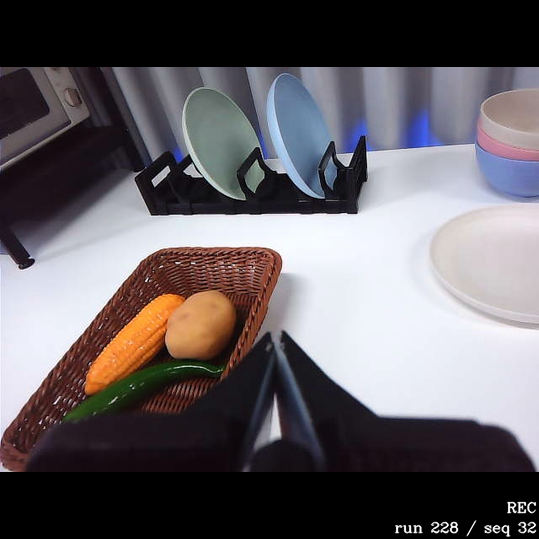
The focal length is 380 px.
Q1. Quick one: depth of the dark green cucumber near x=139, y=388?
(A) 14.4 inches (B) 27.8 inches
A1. (A) 14.4 inches

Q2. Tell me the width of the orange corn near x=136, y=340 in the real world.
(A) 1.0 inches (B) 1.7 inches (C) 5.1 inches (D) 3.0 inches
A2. (B) 1.7 inches

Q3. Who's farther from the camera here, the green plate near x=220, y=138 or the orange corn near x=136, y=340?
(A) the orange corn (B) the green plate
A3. (B) the green plate

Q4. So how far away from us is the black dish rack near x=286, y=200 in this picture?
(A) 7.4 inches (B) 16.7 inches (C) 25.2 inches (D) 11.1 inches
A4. (C) 25.2 inches

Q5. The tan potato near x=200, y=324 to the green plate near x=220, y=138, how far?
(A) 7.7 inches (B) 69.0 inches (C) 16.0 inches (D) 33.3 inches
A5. (C) 16.0 inches

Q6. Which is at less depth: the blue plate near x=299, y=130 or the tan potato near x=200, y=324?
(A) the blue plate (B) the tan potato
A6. (B) the tan potato

